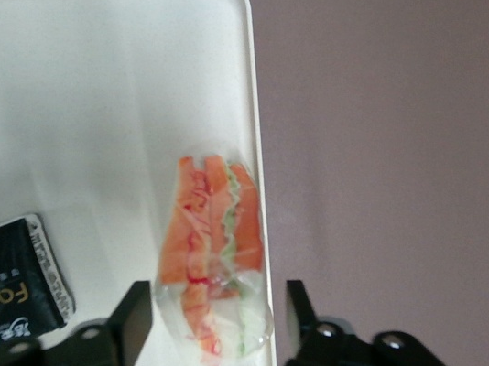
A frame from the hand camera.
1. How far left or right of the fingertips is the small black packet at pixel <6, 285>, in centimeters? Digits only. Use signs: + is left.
13.1
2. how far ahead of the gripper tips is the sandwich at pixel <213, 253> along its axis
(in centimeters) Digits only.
2.0
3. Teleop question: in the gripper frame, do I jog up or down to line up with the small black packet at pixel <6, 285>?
down
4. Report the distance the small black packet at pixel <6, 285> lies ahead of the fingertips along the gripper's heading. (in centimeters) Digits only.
5.0
